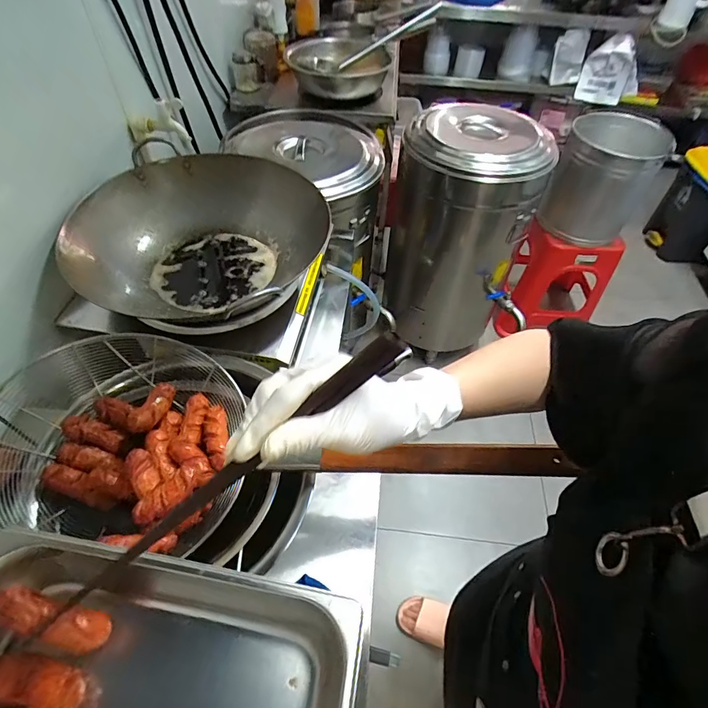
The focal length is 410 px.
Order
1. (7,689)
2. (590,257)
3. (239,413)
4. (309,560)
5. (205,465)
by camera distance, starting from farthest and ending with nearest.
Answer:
(590,257)
(309,560)
(239,413)
(205,465)
(7,689)

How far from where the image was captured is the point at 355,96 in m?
1.344

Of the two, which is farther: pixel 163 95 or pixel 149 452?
pixel 163 95

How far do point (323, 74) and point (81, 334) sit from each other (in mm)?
1117

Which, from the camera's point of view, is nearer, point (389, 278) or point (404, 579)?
point (404, 579)

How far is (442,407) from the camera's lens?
0.318m

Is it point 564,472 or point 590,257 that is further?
point 590,257

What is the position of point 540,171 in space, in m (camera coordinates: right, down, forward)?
(0.493, -0.485, 1.099)

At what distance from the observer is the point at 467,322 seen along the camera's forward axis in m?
1.749

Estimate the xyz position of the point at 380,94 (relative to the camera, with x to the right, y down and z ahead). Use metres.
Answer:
(0.083, -0.812, 1.297)

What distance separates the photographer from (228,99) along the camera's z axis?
1352 millimetres

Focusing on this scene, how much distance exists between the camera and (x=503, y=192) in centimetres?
110.0

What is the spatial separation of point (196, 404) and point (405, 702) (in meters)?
1.003

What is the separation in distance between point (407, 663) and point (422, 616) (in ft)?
0.389

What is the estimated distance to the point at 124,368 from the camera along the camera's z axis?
59.1 cm

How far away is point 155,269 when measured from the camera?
2.678 ft

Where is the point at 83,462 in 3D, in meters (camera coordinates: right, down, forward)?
(-0.345, 0.139, 0.530)

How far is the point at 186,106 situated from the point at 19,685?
117.1 cm

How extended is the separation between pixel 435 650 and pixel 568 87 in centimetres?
261.6

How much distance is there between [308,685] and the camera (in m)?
0.346

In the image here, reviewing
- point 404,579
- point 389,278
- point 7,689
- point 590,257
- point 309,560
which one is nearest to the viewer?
point 7,689

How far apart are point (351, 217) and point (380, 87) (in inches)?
19.91

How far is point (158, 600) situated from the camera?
1.231 ft
